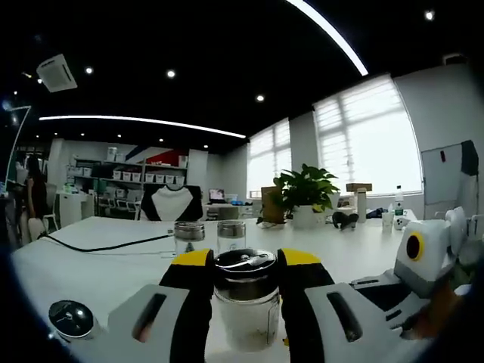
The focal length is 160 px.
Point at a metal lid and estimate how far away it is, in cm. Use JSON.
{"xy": [228, 228], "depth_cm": 27.3}
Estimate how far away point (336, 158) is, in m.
2.243
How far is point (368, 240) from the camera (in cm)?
44.0
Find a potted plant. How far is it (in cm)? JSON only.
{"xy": [306, 189], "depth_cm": 83.5}
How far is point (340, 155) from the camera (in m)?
2.180
